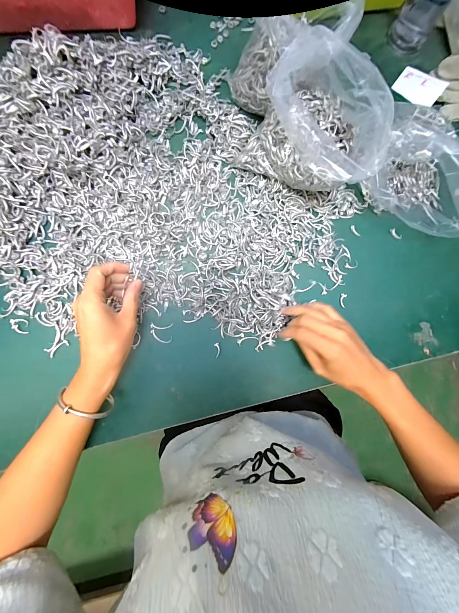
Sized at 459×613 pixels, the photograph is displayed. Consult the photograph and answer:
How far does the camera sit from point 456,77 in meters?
0.443

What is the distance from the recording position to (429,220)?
36.0 centimetres

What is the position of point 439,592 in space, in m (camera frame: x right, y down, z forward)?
(0.126, 0.172, 0.153)

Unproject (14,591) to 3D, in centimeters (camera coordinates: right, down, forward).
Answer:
(-17.3, 23.0, 20.5)

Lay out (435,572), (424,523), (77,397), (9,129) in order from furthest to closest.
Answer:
(9,129)
(77,397)
(424,523)
(435,572)

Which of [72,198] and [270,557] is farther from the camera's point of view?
[72,198]

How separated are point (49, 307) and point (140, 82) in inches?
14.58

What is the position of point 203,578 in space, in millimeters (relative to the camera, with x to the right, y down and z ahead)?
(-17, 177, 166)

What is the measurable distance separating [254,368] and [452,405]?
1235 mm

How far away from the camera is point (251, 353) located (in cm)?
35.9

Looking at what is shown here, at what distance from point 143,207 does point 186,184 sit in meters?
0.072

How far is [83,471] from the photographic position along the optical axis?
40.14 inches

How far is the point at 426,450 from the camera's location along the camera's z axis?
0.945ft

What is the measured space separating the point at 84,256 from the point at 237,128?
304 mm

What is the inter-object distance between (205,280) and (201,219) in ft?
0.315

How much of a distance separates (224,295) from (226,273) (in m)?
0.033

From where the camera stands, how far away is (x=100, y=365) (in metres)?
0.263

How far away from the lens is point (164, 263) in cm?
37.5

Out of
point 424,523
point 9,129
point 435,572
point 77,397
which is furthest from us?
point 9,129

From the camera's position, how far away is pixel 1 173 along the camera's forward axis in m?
0.345

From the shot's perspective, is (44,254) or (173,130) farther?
(173,130)

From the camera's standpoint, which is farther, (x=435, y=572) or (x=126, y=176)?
(x=126, y=176)

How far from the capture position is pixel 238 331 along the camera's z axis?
0.362 m
